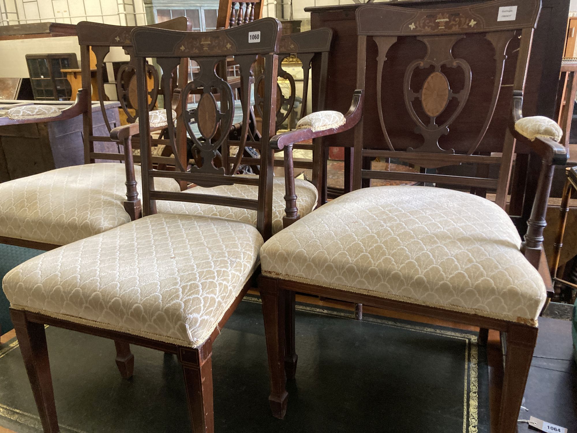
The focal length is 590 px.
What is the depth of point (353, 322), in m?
1.97
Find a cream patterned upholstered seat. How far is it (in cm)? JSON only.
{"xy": [413, 251], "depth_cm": 127.6}
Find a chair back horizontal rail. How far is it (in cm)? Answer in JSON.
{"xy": [209, 41], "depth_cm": 155.1}
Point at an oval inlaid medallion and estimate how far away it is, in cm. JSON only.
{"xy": [207, 115], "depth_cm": 160.9}
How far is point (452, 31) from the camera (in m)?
1.62
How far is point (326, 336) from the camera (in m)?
1.90
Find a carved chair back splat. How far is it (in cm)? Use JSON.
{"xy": [212, 112], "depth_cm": 160.3}
